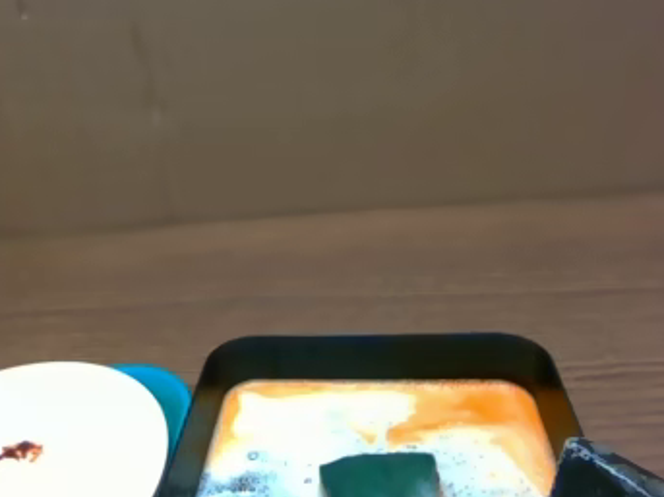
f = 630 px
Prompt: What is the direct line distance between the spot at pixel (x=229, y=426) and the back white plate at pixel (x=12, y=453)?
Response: 13.0 cm.

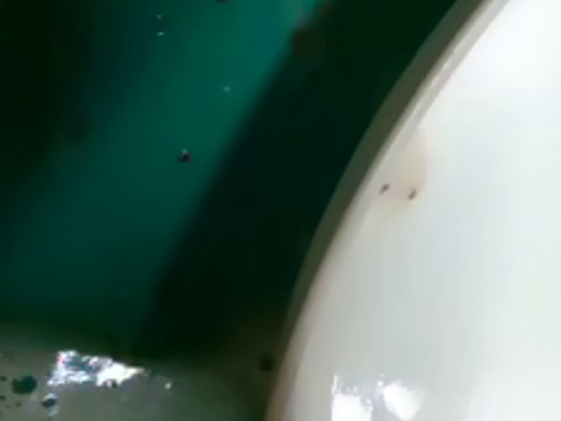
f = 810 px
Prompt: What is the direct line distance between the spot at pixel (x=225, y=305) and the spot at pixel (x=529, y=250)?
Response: 3.8 cm.

